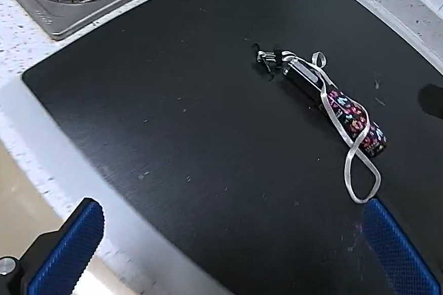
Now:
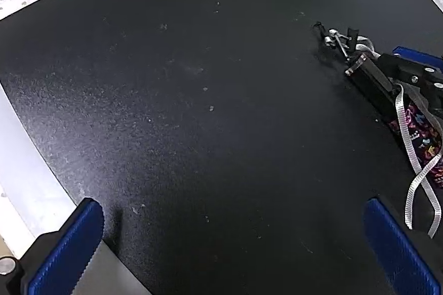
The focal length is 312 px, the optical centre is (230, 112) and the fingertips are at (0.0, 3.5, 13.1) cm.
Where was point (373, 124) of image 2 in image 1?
[311, 111]
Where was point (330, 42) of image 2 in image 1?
[265, 58]
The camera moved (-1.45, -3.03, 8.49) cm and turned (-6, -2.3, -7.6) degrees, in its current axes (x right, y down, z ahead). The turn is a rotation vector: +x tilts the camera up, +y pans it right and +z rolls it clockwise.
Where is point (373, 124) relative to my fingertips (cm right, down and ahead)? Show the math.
Match in image 1: (311, 111)
Lens distortion: too large to triangulate
Estimated depth ≈ 20.5 cm
Right of the camera ≈ 10.2 cm
Down from the camera ≈ 0.8 cm
From the fingertips = (right, down, depth) − fingertips = (10.2, 0.8, 20.5) − (0.0, 3.5, 13.1) = (10.2, -2.7, 7.4) cm
Between the fingers? no
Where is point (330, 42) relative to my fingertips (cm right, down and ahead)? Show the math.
Match in image 1: (265, 58)
Lens distortion: too large to triangulate
Estimated depth ≈ 21.4 cm
Right of the camera ≈ 7.3 cm
Down from the camera ≈ -5.1 cm
From the fingertips = (right, down, depth) − fingertips = (7.3, -5.1, 21.4) − (0.0, 3.5, 13.1) = (7.3, -8.6, 8.3) cm
Between the fingers? no
